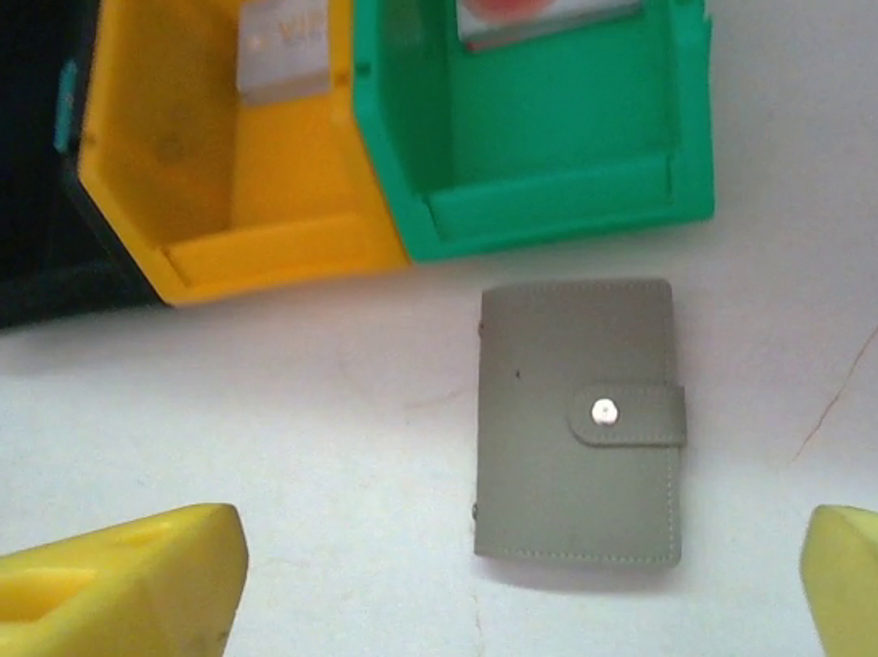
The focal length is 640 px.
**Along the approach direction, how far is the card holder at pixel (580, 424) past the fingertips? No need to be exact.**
approx. 0.12 m

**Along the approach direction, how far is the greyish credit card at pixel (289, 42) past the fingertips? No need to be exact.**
approx. 0.28 m

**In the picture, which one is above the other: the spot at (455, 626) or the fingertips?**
the fingertips

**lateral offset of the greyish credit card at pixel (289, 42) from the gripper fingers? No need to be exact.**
left: 0.12 m

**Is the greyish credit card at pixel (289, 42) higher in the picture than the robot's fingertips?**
yes

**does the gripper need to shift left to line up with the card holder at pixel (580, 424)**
no

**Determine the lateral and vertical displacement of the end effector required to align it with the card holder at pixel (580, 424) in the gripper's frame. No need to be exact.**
right: 0.02 m; down: 0.07 m

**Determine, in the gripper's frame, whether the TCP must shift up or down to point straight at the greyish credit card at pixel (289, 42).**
up

